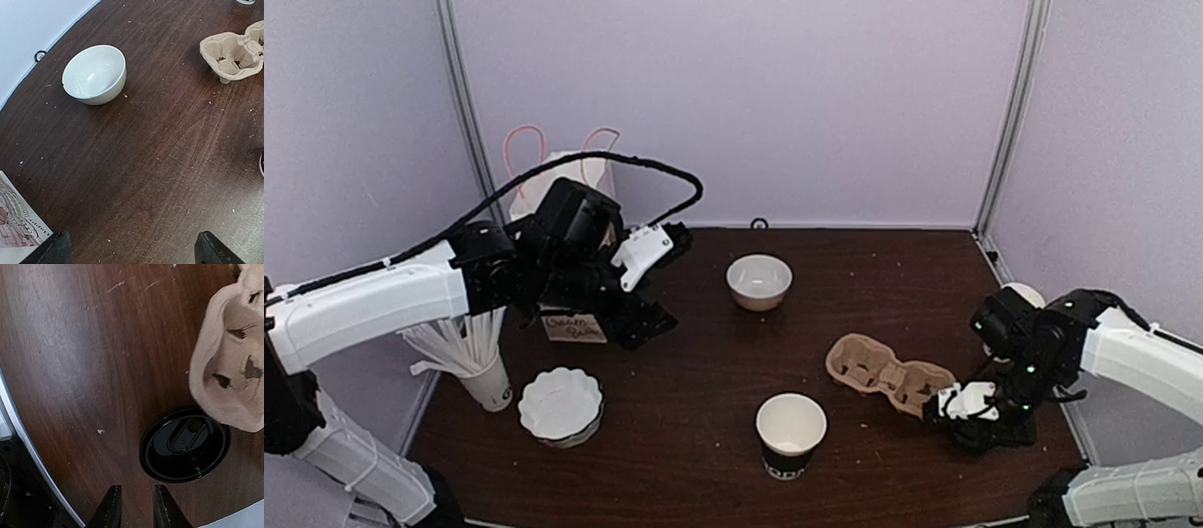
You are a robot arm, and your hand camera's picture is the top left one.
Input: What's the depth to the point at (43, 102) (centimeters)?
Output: 41.5 cm.
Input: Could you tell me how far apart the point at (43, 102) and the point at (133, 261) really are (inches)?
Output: 14.3 in.
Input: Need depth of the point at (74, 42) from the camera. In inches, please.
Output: 18.5 in.
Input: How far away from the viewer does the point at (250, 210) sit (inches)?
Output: 9.9 in.
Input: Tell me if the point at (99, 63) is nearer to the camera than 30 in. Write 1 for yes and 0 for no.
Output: 1
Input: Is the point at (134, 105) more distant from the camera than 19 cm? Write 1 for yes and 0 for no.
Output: 1
